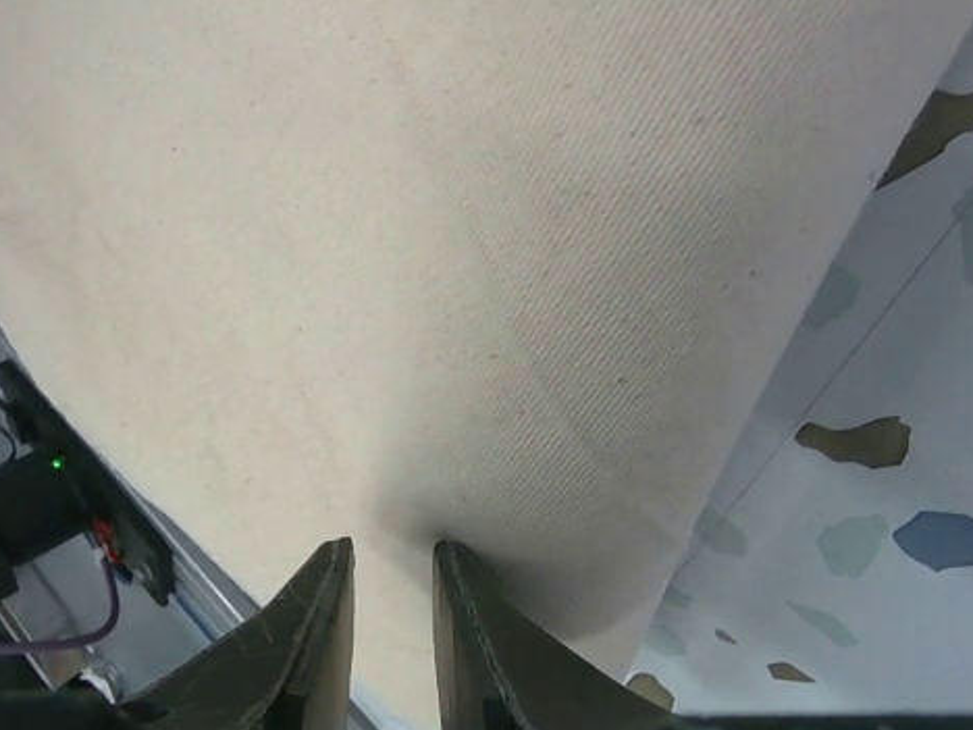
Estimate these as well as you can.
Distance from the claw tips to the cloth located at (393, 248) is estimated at 6 cm.
